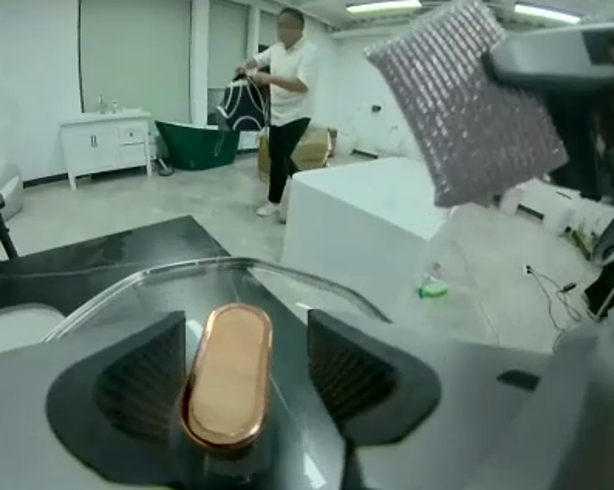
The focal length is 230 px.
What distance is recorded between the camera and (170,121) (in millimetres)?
2647

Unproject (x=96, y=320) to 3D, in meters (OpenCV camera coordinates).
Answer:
(-0.182, 0.080, 0.158)

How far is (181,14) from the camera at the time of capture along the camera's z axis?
1924mm

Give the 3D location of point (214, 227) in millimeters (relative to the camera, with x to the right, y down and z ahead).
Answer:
(-704, -117, 1688)

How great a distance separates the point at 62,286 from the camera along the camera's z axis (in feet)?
0.557

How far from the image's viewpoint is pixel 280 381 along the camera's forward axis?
0.168 m

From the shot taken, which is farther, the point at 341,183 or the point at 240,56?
the point at 240,56

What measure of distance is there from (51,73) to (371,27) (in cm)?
526.1

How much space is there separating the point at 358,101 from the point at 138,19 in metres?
4.286

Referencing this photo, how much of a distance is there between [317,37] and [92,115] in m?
4.314

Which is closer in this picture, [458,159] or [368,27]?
[458,159]

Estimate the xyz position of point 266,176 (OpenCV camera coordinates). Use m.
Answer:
(-0.494, -0.861, 2.843)

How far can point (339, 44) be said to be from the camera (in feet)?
13.195

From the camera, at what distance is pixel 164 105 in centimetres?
246.5

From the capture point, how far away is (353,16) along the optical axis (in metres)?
3.306

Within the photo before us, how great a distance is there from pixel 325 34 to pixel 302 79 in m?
3.896

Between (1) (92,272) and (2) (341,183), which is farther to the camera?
(2) (341,183)

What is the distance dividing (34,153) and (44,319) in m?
3.287

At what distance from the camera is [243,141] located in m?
3.578

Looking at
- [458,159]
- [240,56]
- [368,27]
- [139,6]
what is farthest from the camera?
[368,27]

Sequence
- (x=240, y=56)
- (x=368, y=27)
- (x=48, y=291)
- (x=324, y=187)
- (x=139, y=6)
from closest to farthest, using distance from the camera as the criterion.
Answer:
1. (x=48, y=291)
2. (x=324, y=187)
3. (x=139, y=6)
4. (x=240, y=56)
5. (x=368, y=27)

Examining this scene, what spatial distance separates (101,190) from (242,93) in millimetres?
1846

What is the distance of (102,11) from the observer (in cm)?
119.3
